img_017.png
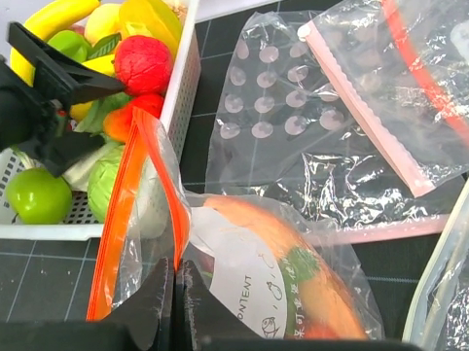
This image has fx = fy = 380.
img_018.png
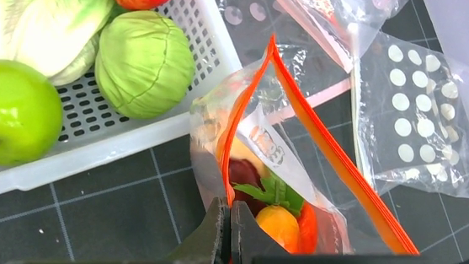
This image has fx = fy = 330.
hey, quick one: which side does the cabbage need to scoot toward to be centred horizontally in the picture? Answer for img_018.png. right
